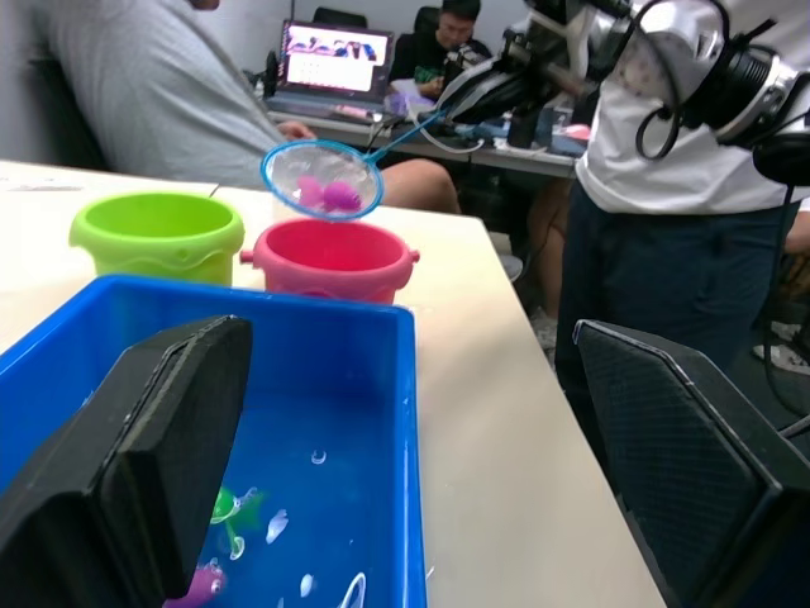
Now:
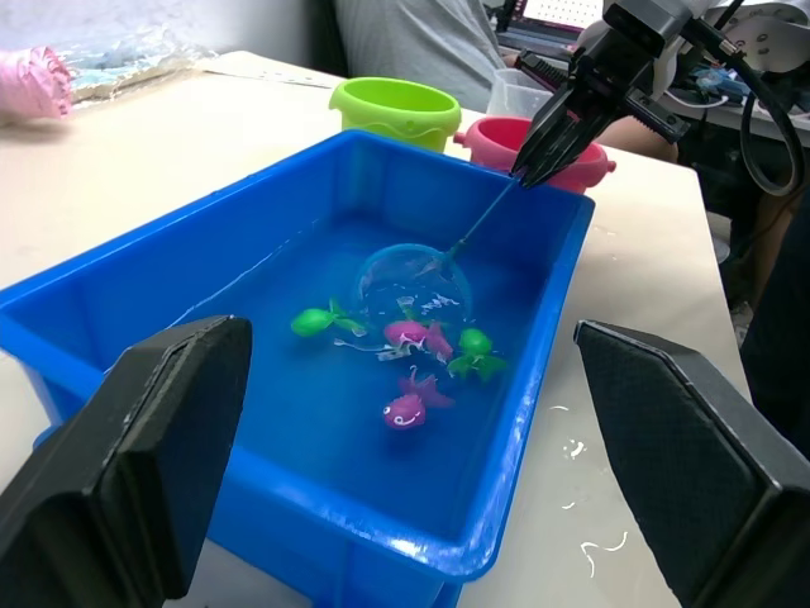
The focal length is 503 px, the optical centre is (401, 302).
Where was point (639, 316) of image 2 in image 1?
[479, 402]
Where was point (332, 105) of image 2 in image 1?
[73, 242]
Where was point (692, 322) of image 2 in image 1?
[526, 391]
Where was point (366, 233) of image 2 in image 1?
hidden
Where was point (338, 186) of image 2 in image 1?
[103, 347]
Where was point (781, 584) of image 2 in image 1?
on the gripper
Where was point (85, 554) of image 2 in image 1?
on the gripper
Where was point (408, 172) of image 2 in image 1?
[192, 313]
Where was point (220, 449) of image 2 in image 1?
on the gripper
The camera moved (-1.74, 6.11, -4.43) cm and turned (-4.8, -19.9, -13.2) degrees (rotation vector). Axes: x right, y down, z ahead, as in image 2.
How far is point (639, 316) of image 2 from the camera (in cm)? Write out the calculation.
Same point in image 1: (479, 402)
Lens distortion: small
Without the rotation = (479, 402) rotated by (4.8, 19.9, 13.2) degrees = (648, 406)
Parallax in y = 406 - 316 = 90 px
Pixels from centre = 406 - 302 = 104 px
Depth = (focal length · move down - pixels from centre · move ahead) / parallax = (503 · 6.11 - 104 · (-4.43)) / 90 = (3073.33 - (-460.72)) / 90 = 3534.05 / 90 = 39.3 cm
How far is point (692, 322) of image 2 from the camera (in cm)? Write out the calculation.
Same point in image 1: (526, 391)
Lens distortion: small
Without the rotation = (526, 391) rotated by (4.8, 19.9, 13.2) degrees = (709, 410)
Parallax in y = 410 - 322 = 88 px
Pixels from centre = 410 - 302 = 108 px
Depth = (focal length · move down - pixels from centre · move ahead) / parallax = (503 · 6.11 - 108 · (-4.43)) / 88 = (3073.33 - (-478.44)) / 88 = 3551.77 / 88 = 40.4 cm
